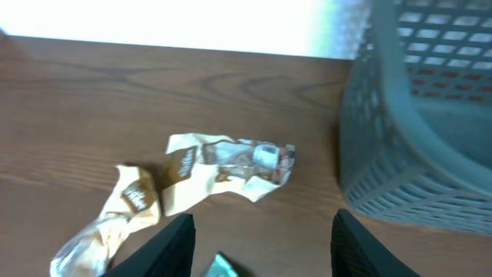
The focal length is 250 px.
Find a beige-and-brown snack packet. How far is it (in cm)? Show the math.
Location: (219, 164)
Opposite edges: (167, 173), (286, 180)
Size in the image = √((286 − 167)² + (180 − 173)²) = 119 px
True size ≈ 19.2 cm
Depth = focal length × true size / size in the image = 250 × 19.2 / 119 = 40.3 cm
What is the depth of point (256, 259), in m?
0.37
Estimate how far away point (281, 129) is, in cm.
47.5
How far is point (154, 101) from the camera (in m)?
0.51
